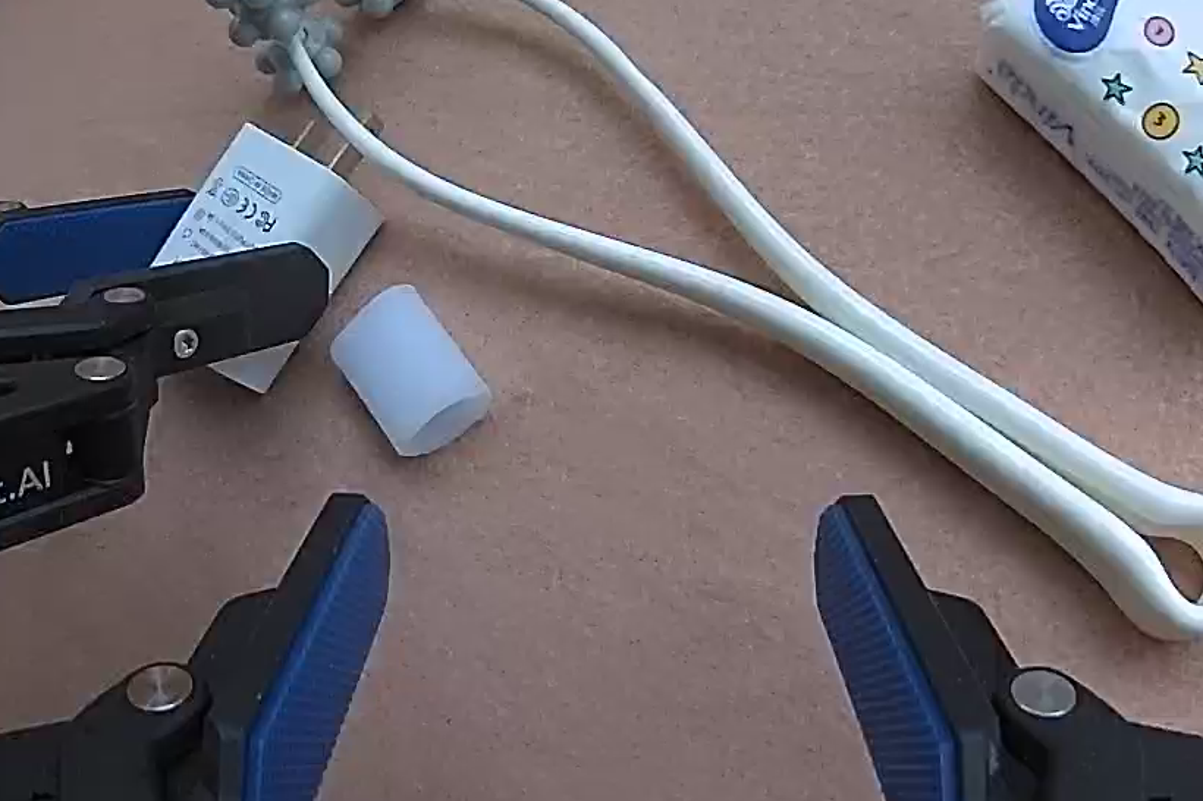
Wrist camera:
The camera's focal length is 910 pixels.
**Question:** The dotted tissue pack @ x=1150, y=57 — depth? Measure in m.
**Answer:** 0.133 meters.

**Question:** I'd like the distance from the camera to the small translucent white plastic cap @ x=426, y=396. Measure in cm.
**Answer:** 16.2 centimeters.

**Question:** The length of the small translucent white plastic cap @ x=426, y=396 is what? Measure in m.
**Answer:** 0.031 meters.

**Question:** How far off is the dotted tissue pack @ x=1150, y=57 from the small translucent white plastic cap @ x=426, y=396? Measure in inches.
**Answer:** 5.7 inches.

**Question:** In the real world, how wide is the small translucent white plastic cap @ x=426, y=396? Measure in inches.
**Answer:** 0.8 inches.

